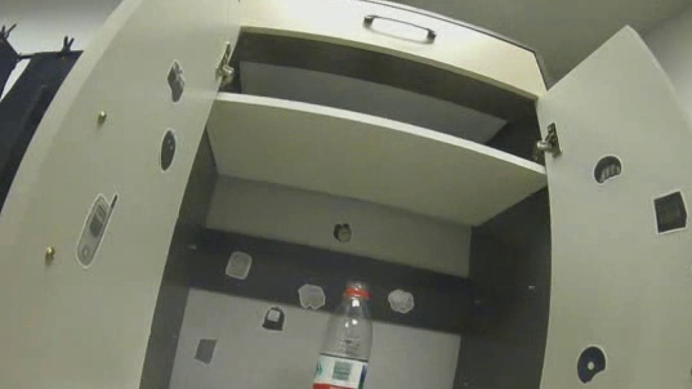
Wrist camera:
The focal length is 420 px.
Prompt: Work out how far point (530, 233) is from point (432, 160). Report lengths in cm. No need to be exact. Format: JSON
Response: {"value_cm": 19}

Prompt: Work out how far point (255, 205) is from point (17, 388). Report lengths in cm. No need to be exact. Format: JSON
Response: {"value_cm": 60}

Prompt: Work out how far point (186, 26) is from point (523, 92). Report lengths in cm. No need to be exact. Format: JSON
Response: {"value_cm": 51}

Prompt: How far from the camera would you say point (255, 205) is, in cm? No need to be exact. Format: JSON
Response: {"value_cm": 72}

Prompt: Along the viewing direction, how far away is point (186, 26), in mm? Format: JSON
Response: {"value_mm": 341}

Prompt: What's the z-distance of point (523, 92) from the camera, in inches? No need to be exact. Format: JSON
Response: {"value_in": 24}

